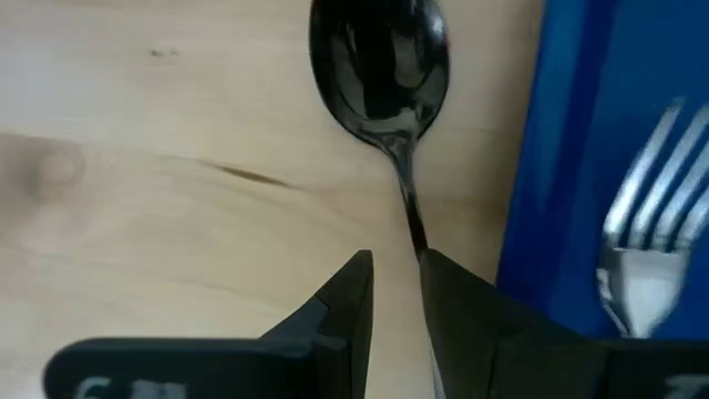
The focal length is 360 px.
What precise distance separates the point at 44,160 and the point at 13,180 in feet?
0.062

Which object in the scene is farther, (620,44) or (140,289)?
(140,289)

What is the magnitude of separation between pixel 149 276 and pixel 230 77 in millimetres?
89

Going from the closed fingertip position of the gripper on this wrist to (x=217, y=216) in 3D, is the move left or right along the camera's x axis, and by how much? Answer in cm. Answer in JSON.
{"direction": "left", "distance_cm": 6.4}

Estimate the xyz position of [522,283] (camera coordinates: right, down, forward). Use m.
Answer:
(0.053, 0.026, 0.114)

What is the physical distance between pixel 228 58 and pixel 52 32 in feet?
0.240

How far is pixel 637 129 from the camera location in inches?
4.20

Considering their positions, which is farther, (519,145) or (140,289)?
(140,289)

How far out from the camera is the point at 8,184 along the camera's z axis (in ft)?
0.499

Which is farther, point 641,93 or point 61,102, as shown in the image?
point 61,102

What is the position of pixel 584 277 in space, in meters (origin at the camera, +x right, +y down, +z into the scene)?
(0.073, 0.024, 0.115)

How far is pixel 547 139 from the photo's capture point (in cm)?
10.6

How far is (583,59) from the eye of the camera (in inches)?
4.02

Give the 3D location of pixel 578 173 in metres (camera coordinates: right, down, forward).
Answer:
(0.068, -0.009, 0.110)

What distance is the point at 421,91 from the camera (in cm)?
11.5

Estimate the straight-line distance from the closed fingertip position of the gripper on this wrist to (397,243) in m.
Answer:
0.018

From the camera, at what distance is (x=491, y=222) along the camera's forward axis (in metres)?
0.120

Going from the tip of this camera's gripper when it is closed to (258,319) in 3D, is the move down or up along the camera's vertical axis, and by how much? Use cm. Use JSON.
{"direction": "down", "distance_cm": 2.8}

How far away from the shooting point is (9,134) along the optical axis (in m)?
0.148

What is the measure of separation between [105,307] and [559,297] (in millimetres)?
181

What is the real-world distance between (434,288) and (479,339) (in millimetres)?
24

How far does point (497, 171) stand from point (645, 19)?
5.8 cm

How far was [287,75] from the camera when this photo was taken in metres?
0.125

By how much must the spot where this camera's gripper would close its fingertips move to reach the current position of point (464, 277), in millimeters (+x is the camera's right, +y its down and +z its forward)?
(14, -2, -27)

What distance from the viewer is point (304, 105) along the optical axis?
12.6 cm
